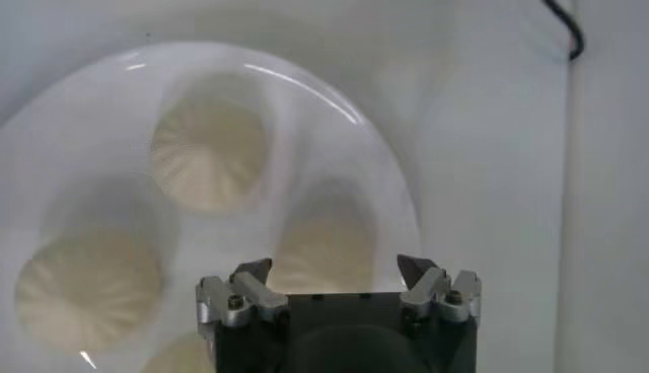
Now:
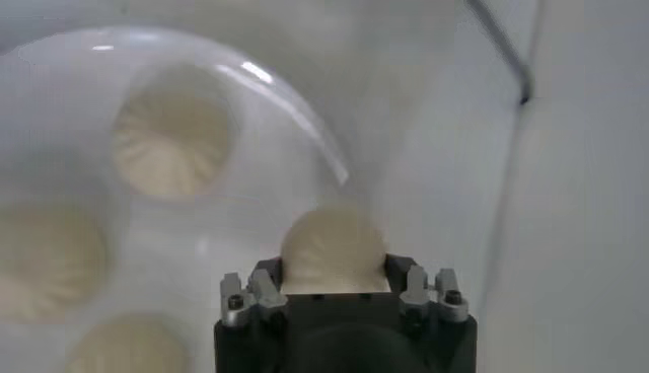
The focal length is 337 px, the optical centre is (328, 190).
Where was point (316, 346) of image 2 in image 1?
on the gripper
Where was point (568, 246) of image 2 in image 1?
out of view
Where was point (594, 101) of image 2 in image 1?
out of view
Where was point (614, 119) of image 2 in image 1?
out of view
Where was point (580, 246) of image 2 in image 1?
out of view
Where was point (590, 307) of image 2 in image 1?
out of view
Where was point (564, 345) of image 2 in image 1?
out of view
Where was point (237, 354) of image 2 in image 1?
on the gripper
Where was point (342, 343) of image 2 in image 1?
on the gripper
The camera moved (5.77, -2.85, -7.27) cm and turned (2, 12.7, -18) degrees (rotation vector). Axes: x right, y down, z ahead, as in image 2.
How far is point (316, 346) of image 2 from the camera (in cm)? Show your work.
Match in image 1: it moves with the camera, so can't triangulate
Depth ≈ 13.0 cm
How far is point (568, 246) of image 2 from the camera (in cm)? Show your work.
Match in image 1: out of view, so can't triangulate
Depth ≈ 29.9 cm
